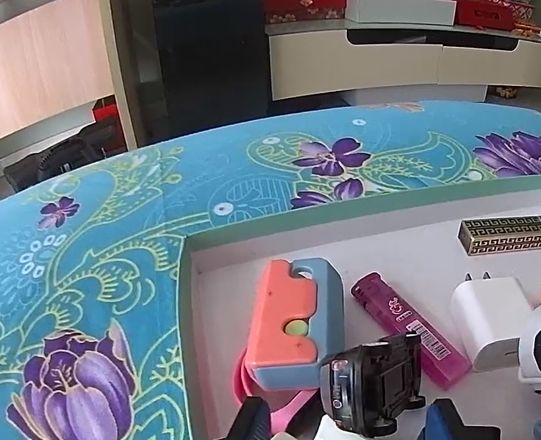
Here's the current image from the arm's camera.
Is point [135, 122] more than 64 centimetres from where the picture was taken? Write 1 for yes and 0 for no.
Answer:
1
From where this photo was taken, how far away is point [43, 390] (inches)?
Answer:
8 inches or so.
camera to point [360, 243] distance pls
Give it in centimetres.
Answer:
Looks like 26 centimetres.
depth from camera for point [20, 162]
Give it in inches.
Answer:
46 inches.
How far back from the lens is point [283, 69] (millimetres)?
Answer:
It's roughly 1274 millimetres from the lens.
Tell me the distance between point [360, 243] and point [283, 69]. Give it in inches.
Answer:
That's roughly 45 inches.
